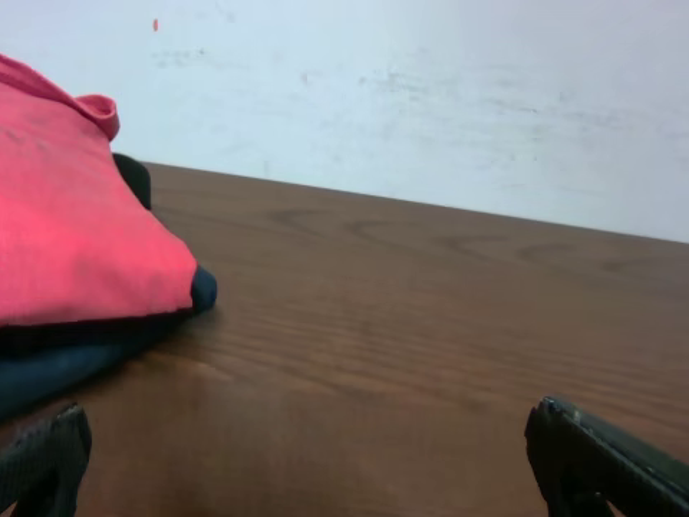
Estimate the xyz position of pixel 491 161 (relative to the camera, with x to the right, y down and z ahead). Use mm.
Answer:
(182, -121, 594)

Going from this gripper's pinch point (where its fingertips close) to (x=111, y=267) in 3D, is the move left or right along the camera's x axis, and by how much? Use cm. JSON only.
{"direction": "left", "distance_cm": 10.5}

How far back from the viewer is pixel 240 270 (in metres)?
0.43

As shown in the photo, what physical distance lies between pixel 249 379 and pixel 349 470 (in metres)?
0.09

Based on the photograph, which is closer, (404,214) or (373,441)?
(373,441)

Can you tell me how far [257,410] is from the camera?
11.78 inches

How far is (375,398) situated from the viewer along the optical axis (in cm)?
32.6

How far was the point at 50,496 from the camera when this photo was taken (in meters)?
0.08

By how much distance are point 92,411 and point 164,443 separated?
52 mm

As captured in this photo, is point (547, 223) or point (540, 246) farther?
point (547, 223)

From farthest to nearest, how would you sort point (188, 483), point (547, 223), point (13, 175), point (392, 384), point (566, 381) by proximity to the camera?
point (547, 223), point (566, 381), point (392, 384), point (188, 483), point (13, 175)

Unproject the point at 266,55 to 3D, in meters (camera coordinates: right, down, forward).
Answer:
(-0.089, -0.230, 0.522)

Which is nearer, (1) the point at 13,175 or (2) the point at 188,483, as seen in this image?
(1) the point at 13,175

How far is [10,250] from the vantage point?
19.2cm

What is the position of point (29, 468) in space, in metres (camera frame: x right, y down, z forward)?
(-0.052, 0.034, 0.072)

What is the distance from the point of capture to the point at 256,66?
0.53 m

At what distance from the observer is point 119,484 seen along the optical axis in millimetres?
240

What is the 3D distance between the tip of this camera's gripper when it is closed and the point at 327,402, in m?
0.23

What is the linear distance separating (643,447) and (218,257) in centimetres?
40.2

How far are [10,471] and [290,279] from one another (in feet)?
1.19

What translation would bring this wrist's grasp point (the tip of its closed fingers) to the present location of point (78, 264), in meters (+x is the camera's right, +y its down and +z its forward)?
(-0.116, -0.031, 0.113)

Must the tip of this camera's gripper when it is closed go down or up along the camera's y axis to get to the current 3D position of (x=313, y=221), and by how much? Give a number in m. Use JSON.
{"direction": "up", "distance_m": 0.076}

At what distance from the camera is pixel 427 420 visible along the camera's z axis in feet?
1.05

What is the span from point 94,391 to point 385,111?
0.43 metres

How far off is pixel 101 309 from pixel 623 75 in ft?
1.94

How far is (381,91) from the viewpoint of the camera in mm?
546

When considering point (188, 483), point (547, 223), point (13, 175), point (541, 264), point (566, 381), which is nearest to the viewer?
point (13, 175)
